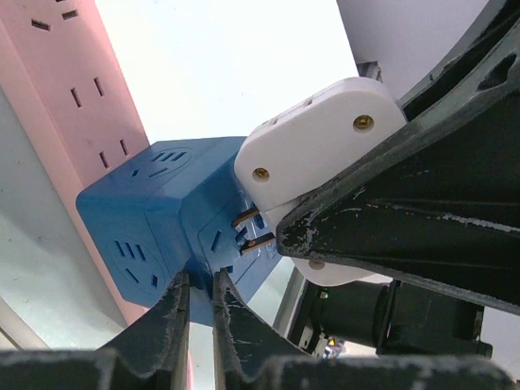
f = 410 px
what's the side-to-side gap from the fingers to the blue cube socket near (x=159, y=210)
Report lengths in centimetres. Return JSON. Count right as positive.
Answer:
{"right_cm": -1.4}
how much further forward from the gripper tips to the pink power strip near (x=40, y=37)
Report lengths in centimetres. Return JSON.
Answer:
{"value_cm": 6.8}
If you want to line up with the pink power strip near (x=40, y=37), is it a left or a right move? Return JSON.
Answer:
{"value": "left"}
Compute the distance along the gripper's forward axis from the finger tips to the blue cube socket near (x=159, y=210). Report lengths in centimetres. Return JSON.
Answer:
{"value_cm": 1.2}
